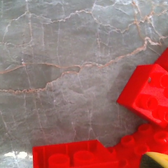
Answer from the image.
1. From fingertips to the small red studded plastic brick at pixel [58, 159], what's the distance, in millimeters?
About 5 mm.
